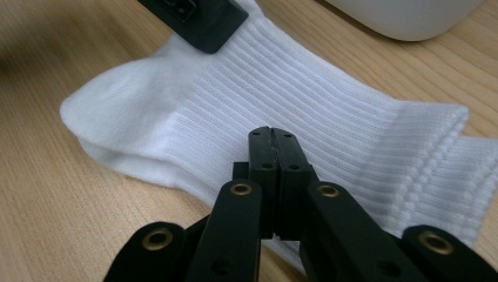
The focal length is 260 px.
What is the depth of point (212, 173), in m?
0.097
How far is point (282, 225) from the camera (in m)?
0.077
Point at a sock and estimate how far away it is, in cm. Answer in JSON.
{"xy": [328, 111], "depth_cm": 11.3}
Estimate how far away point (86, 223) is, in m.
0.110
